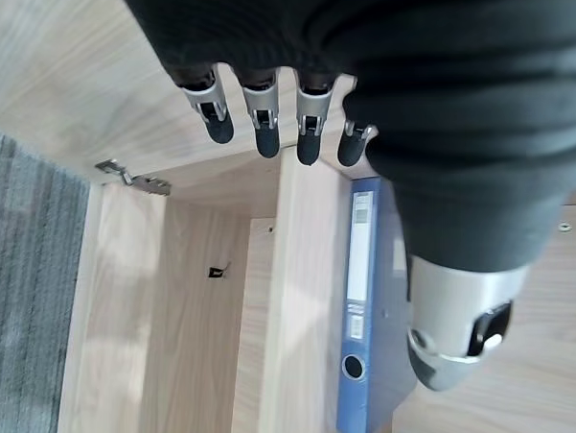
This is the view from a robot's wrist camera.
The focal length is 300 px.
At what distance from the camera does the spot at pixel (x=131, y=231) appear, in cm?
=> Close to 51.5 cm.
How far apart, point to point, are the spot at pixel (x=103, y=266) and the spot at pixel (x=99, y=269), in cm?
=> ~0.7 cm
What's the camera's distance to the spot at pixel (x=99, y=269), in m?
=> Depth: 0.475 m.
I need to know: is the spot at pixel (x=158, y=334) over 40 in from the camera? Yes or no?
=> No.
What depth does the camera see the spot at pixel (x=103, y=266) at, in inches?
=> About 18.9 in from the camera.
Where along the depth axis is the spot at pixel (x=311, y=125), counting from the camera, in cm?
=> 15.5 cm or so.
